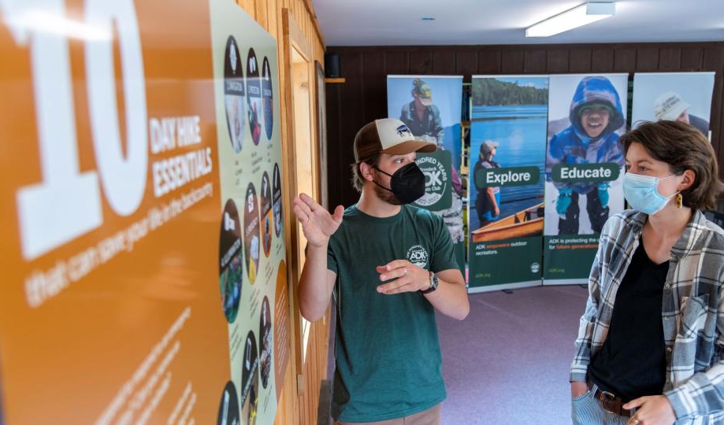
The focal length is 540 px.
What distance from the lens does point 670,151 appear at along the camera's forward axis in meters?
1.73

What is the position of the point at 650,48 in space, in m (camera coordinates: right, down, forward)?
(3.20, -1.82, 5.95)

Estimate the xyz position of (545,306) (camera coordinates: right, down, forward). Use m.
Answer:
(1.76, 0.90, 5.18)

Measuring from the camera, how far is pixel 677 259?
163 centimetres

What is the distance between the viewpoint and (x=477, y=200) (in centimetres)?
543

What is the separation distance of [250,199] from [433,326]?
0.94 meters

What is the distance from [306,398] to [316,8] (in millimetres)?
2379

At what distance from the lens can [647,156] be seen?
1.79 meters

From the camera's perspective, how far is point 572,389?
1.94 m

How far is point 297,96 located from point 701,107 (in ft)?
15.2

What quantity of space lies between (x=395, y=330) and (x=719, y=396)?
3.21 feet

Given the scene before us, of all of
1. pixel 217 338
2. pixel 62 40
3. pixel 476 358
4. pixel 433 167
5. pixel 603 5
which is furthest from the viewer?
pixel 433 167

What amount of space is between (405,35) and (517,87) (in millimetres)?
1294

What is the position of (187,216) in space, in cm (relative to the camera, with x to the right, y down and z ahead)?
(-21, 0, 65)

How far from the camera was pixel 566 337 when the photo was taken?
4.47 metres

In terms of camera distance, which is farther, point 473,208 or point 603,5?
point 473,208

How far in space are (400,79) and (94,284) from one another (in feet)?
16.2

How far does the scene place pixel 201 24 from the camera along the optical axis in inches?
28.5

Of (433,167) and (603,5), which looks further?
(433,167)

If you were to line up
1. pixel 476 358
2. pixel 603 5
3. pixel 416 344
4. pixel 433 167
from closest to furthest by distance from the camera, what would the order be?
1. pixel 416 344
2. pixel 603 5
3. pixel 476 358
4. pixel 433 167

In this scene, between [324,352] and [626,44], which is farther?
[626,44]

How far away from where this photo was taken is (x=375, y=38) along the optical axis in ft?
16.6

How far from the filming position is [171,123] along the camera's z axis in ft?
1.97
